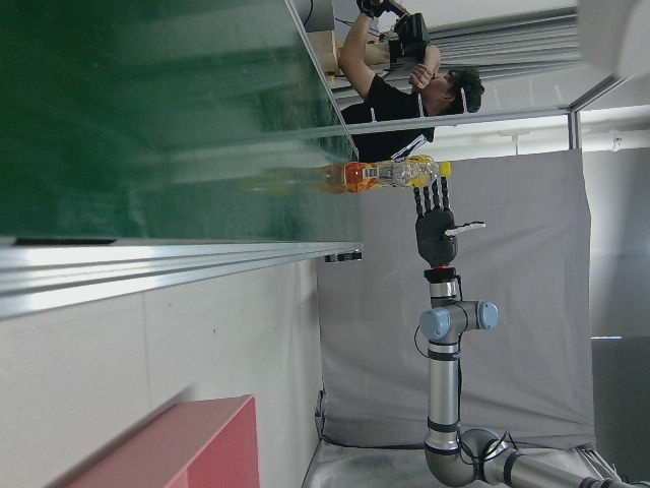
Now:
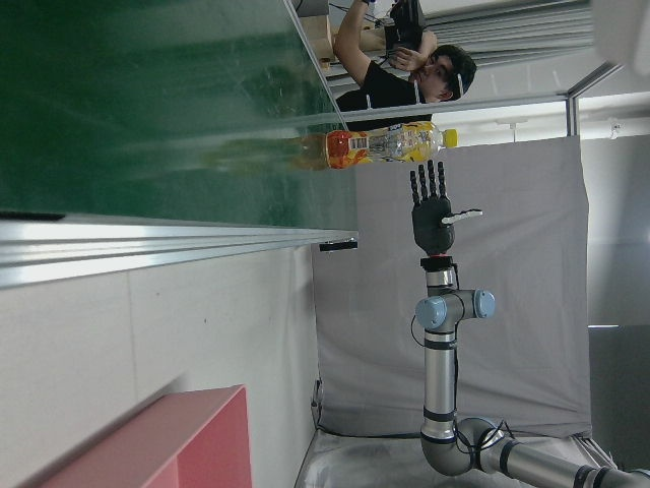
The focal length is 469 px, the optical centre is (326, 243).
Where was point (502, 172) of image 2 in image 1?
[504, 184]
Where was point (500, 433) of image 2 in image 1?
[503, 444]
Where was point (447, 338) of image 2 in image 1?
[450, 349]
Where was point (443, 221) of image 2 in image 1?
[446, 233]
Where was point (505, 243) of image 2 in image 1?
[508, 255]
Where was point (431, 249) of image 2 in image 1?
[434, 261]
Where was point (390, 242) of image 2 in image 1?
[394, 253]
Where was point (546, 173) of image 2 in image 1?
[549, 185]
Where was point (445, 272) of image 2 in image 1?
[448, 284]
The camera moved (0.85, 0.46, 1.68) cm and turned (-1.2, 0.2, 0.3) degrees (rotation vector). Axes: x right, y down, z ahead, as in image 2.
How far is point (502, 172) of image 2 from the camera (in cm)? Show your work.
In image 1: (504, 184)
Lens distortion: small
Corrected for the turn = (504, 184) rotated by (1.2, -0.2, -0.3) degrees = (502, 173)
Parallax in y = 173 − 172 = 1 px, too small to triangulate
Depth ≈ 158.5 cm
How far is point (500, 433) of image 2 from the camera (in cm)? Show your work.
In image 1: (503, 444)
Lens distortion: small
Corrected for the turn = (503, 444) rotated by (1.2, -0.2, -0.3) degrees = (501, 431)
Parallax in y = 431 − 433 = -2 px, too small to triangulate
Depth ≈ 123.7 cm
